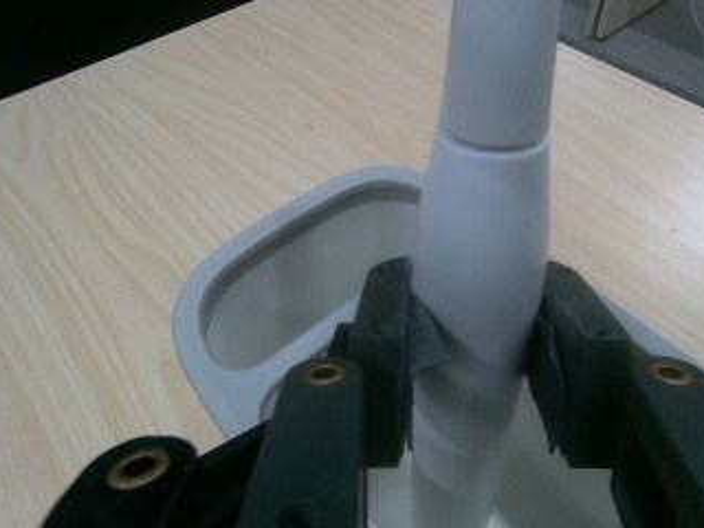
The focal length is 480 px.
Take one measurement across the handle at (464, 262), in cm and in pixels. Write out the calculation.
Real size ≈ 2.4 cm
Edge pixels: (412, 260), (544, 266)
Apparent size = √((544 - 412)² + (266 - 260)²) = 132 px
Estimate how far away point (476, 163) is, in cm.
7.5
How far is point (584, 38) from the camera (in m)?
1.427
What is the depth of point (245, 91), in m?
0.343
